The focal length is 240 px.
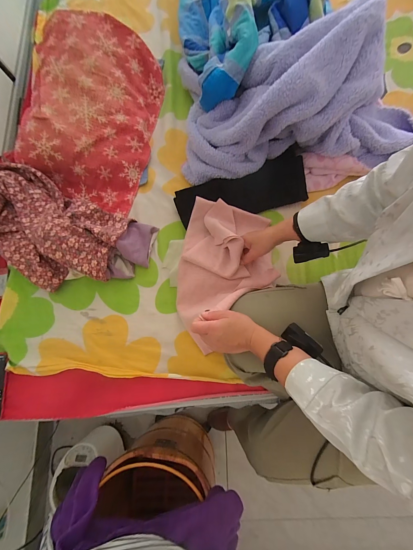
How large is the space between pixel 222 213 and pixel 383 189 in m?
0.362

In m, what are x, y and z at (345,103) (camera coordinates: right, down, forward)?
(0.309, -0.375, 0.542)

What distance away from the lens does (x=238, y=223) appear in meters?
0.630

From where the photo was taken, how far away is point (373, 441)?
221 mm

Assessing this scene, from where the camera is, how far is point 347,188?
398mm

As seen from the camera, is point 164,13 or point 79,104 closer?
point 79,104

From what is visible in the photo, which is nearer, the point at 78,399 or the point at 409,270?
the point at 409,270

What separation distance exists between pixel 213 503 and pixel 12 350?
0.606m

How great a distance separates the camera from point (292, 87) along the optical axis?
0.506 metres

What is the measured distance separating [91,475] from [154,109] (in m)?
1.035

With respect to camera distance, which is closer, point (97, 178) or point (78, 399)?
point (78, 399)

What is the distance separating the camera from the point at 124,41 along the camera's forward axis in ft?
2.459

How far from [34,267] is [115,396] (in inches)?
14.64

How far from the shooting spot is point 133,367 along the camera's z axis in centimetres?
57.8

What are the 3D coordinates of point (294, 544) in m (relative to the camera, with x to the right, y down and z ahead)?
(0.356, 1.096, 0.866)

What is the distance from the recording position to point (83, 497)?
0.526 m

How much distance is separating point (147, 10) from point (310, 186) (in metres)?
0.843

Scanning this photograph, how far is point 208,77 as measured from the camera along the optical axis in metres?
0.574

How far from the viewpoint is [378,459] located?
219mm

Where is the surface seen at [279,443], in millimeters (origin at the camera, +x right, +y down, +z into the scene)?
(162, 373, 489)

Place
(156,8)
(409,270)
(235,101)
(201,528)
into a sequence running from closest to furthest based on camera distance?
1. (409,270)
2. (201,528)
3. (235,101)
4. (156,8)

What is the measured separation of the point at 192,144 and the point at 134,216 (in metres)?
0.248

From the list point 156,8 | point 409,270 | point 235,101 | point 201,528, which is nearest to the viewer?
point 409,270
